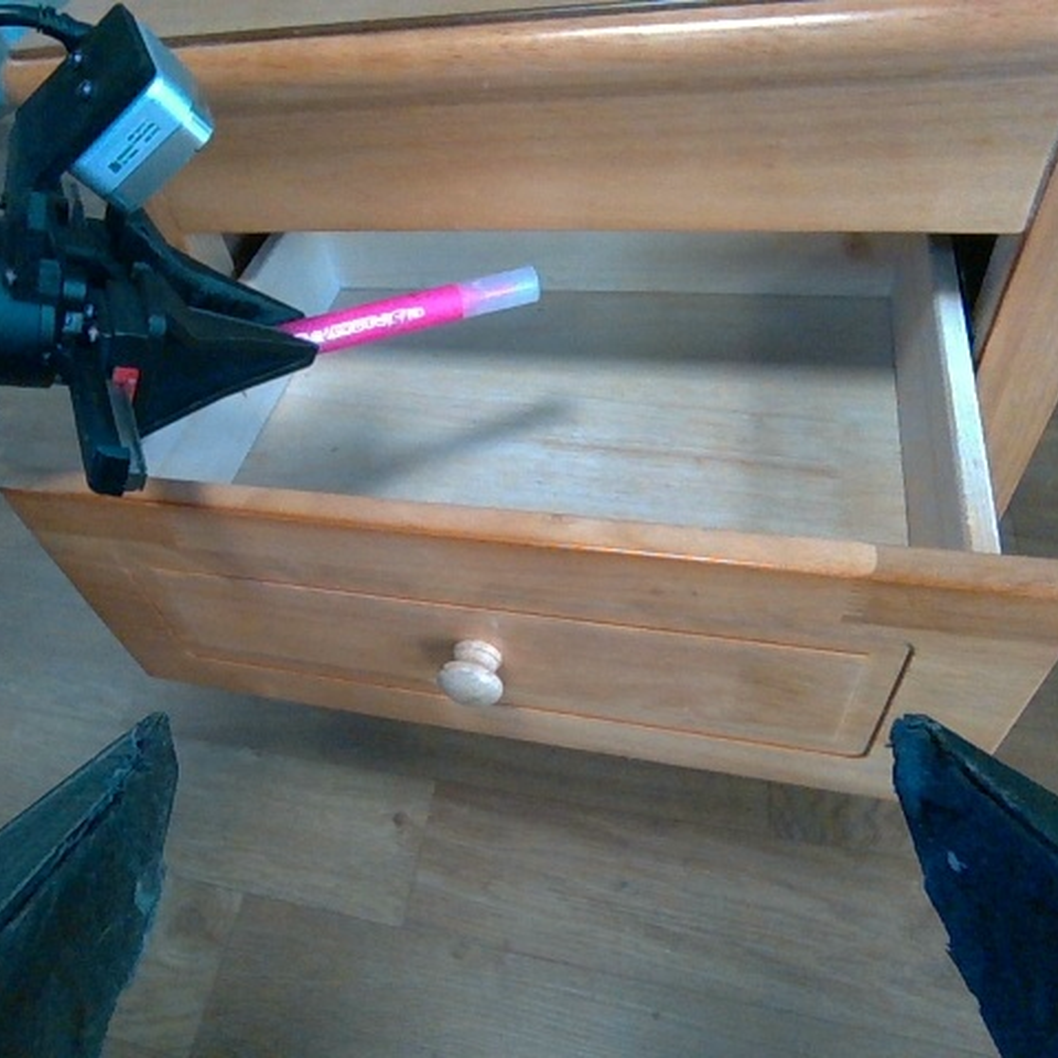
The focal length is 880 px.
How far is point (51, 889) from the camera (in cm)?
7.6
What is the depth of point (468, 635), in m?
0.33
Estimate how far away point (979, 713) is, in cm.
28.7
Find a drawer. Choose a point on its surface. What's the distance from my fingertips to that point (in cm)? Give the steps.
Where the fingertips would meet: pixel (515, 737), depth ≈ 10.0 cm
Drawer: pixel (688, 483), depth ≈ 42.1 cm
Forward = object depth − fingertip depth = 42.1 − 10.0 = 32.1 cm
Right of the fingertips ≈ 10.8 cm
Down from the fingertips ≈ -5.0 cm
Straight-line distance = √(forward² + right² + down²) = √(32.1² + 10.8² + (-5.0)²) = 34.2 cm
